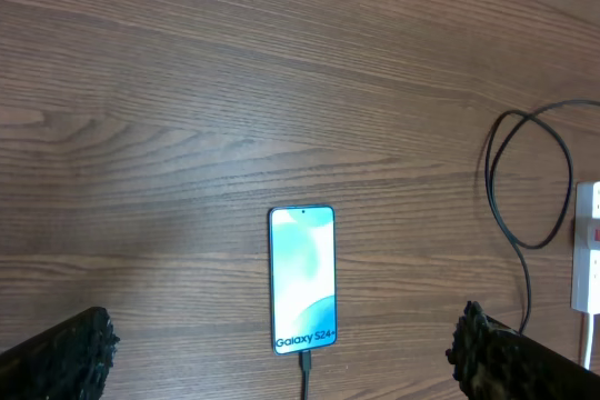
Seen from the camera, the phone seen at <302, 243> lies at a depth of 39 cm.
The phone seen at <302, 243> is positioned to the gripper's right.
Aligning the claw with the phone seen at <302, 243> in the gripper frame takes 1 cm right and 14 cm down.
